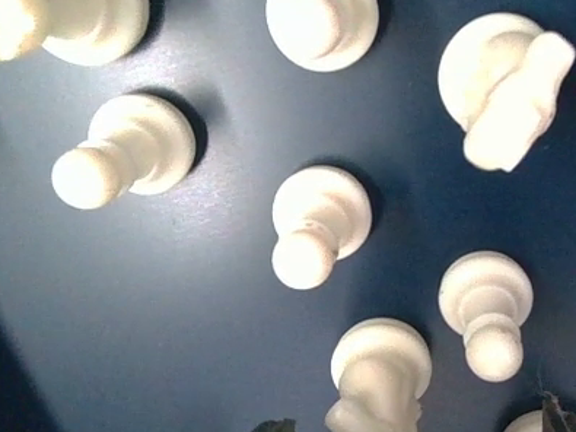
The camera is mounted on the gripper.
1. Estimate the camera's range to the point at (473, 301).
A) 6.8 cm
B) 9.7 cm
B)
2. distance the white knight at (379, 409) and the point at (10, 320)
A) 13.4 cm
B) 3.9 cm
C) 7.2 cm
C)
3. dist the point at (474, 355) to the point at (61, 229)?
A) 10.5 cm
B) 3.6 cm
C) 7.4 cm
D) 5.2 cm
C)
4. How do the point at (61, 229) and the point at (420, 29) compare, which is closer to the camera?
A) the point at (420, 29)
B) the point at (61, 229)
A)
